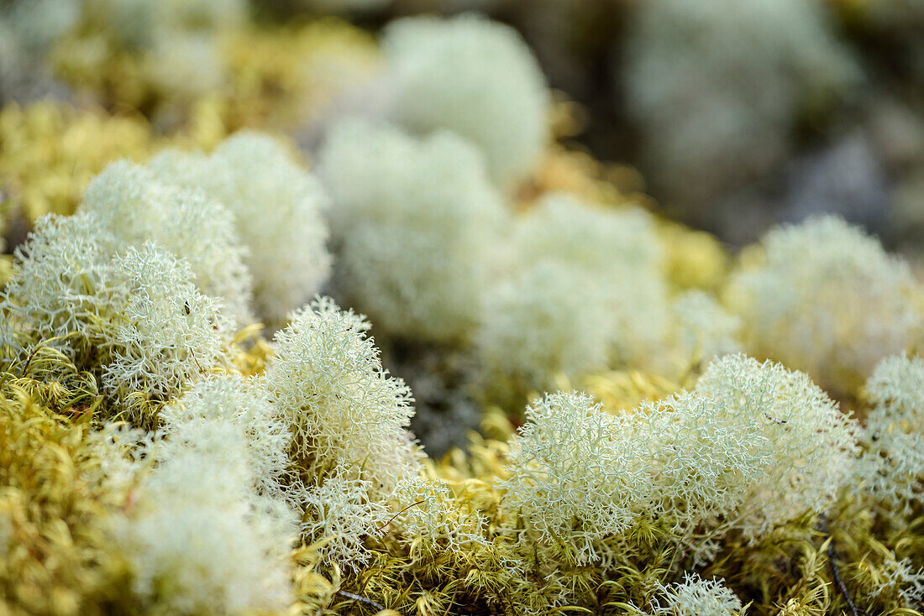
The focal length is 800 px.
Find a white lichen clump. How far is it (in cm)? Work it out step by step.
Position in the image: (700, 488)
Edges: (506, 486), (855, 433)
Size in pixels = √((855 - 506)² + (486 - 433)²) = 353 px
Real size ≈ 11.5 cm
Distance = focal length × real size / size in pixels = 800 × 11.5 / 353 = 26.1 cm
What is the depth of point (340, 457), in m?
0.26
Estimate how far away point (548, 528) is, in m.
0.26
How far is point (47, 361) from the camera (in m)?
0.26
